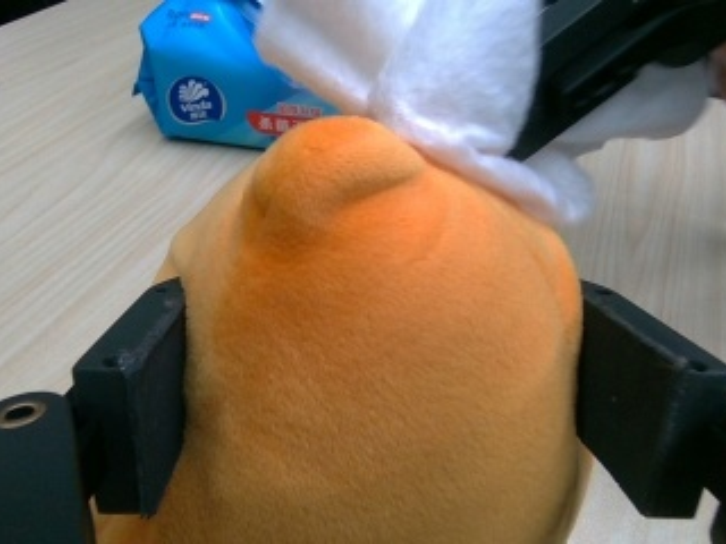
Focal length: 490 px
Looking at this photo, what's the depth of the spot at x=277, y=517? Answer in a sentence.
From where the picture was taken, the spot at x=277, y=517 is about 2.6 in away.
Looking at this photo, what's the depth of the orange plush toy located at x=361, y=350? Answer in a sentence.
From where the picture was taken, the orange plush toy located at x=361, y=350 is about 2.6 in away.
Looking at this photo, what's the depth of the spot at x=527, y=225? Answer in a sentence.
From where the picture was taken, the spot at x=527, y=225 is about 3.4 in away.
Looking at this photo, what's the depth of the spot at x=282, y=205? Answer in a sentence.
From where the picture was taken, the spot at x=282, y=205 is about 2.6 in away.
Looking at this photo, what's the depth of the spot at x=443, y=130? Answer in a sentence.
From where the picture was taken, the spot at x=443, y=130 is about 3.4 in away.
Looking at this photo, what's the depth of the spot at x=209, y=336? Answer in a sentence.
From where the picture was taken, the spot at x=209, y=336 is about 3.0 in away.
